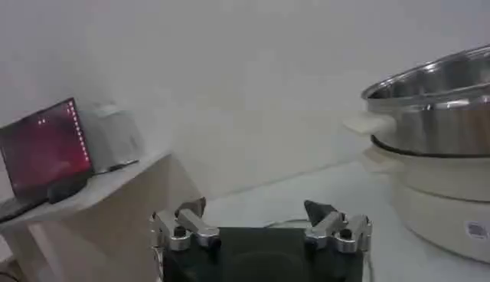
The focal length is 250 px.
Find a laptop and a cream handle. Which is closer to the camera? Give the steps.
Laptop: pixel (43, 144), depth: about 85.4 cm
Cream handle: pixel (370, 123), depth: about 33.2 cm
Compare the depths: 33.2 < 85.4
Closer: cream handle
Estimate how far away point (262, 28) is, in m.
0.675
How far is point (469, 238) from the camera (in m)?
0.294
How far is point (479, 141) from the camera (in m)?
0.242
